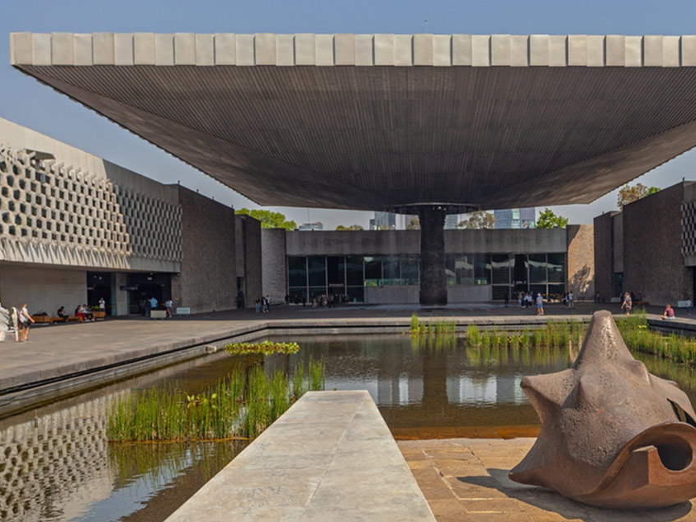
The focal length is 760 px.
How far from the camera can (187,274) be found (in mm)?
34412

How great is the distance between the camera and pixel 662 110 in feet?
69.6

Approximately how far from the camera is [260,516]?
11.6 feet

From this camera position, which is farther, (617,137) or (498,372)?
(617,137)

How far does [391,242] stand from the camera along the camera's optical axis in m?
46.1

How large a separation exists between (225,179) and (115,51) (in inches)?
683

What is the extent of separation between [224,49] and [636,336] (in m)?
11.8

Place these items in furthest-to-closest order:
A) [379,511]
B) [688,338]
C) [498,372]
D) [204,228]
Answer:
[204,228]
[688,338]
[498,372]
[379,511]

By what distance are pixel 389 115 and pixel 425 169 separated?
764 centimetres

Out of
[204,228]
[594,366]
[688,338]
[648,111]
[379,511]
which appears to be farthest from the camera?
[204,228]

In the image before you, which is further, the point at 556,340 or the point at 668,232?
the point at 668,232

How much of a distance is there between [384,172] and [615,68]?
1384 cm

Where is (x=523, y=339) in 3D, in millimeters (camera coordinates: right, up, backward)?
(4076, -1812, -17162)

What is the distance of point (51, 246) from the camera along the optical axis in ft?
78.2

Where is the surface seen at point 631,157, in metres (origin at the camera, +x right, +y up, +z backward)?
(10.99, 4.05, -28.18)

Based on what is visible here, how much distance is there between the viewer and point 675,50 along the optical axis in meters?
17.6

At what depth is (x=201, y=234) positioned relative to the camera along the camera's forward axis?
118ft

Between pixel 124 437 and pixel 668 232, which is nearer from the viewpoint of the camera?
pixel 124 437

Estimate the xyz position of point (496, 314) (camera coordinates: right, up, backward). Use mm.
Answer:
(5656, -2026, -28287)

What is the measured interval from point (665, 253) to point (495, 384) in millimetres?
25820

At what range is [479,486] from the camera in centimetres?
524

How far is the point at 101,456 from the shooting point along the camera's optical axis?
7.58 m

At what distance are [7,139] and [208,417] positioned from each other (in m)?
16.6
